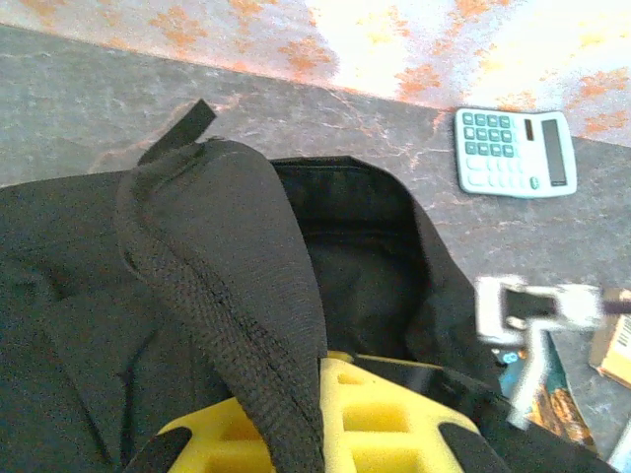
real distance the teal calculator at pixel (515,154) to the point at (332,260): 32.0 cm.
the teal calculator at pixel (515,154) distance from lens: 50.1 cm.
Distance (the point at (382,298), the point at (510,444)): 16.7 cm.
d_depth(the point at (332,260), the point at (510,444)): 16.7 cm.
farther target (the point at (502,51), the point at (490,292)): The point at (502,51).
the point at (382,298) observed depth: 33.5 cm.
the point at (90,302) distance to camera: 24.7 cm.
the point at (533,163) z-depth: 49.9 cm.
